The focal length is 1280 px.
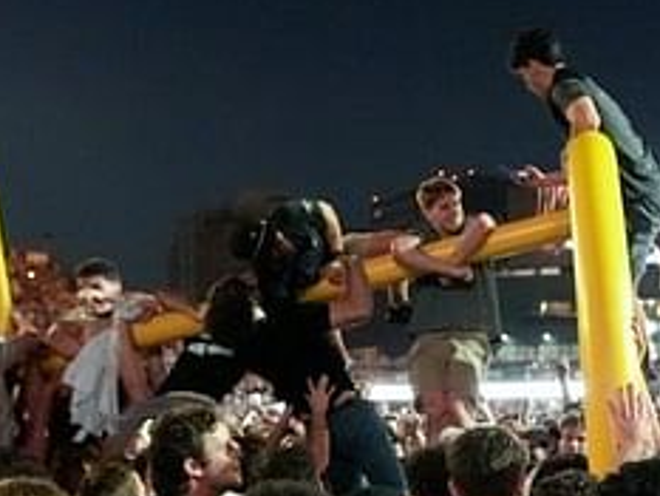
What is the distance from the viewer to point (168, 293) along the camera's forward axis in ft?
17.3

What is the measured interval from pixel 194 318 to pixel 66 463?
2.45 feet

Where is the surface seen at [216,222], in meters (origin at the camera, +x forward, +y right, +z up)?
(6.94, -0.58, 0.13)

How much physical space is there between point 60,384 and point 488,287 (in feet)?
5.62

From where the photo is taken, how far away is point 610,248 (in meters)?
3.04

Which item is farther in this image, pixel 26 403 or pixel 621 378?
pixel 26 403

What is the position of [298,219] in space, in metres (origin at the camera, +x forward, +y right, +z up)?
(4.30, -0.09, 0.09)

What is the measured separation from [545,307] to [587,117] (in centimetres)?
3784

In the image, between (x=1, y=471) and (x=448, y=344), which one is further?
(x=448, y=344)

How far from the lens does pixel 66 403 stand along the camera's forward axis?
520 cm

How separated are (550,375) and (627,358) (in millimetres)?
14756

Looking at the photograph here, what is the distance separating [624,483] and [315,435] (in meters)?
2.25

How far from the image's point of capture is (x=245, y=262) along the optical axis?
15.0 ft

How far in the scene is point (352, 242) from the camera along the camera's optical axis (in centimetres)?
427

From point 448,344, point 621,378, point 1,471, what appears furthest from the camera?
point 448,344

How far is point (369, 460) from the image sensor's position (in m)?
4.14

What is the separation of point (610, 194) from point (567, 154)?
181 mm

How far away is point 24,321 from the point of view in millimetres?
5572

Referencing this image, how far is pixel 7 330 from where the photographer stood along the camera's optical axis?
5416mm

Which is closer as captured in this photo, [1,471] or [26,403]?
[1,471]

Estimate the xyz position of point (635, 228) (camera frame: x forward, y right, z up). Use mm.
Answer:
(3737, 904, 63)

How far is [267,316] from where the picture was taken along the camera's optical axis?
4.35 m

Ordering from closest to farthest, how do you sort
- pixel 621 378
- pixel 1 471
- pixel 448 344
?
pixel 621 378 → pixel 1 471 → pixel 448 344
